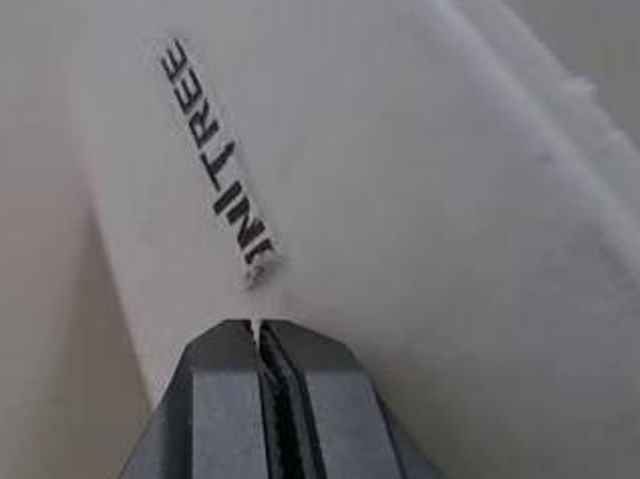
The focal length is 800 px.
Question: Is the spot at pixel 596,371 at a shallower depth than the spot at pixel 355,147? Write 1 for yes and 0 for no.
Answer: 1

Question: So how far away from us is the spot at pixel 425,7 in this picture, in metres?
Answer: It's roughly 0.095 m from the lens.

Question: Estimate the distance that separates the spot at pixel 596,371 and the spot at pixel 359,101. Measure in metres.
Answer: Best guess: 0.042 m.

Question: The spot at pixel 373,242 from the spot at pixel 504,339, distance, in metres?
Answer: Approximately 0.019 m.

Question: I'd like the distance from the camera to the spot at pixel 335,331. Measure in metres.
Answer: The camera is 0.095 m from the spot at pixel 335,331.

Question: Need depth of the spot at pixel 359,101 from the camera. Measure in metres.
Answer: I'd say 0.099 m.

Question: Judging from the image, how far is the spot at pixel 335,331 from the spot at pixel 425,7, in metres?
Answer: Approximately 0.039 m.

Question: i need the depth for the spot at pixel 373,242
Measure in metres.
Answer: 0.094 m, roughly.

